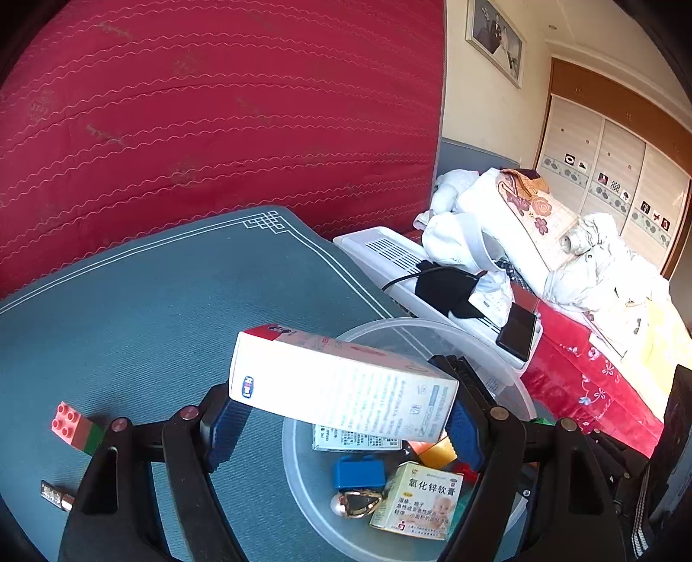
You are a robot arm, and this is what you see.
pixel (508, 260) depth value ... 90.7 cm.
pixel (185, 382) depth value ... 20.7 cm.
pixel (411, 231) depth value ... 103.8 cm.
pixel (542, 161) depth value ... 256.3 cm.
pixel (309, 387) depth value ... 7.8 cm.
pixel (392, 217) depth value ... 93.3 cm.
